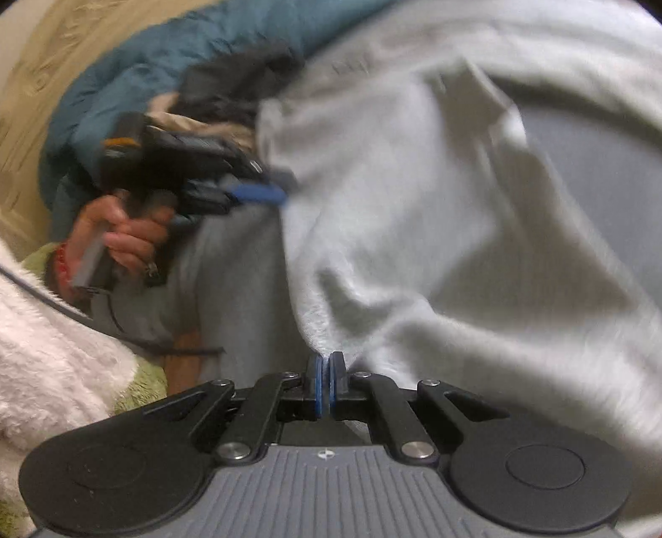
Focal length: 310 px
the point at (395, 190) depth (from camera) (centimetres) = 25
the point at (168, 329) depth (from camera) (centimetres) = 38
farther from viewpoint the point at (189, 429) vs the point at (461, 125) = point at (461, 125)
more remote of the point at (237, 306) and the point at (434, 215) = point at (237, 306)
